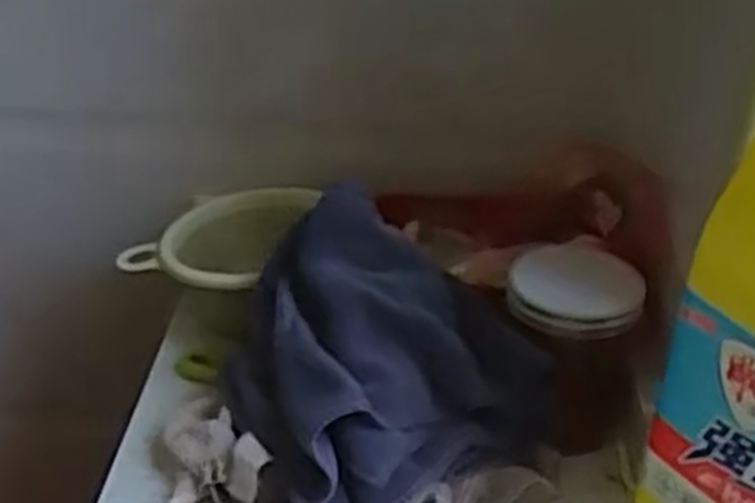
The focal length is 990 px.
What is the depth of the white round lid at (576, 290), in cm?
61.3
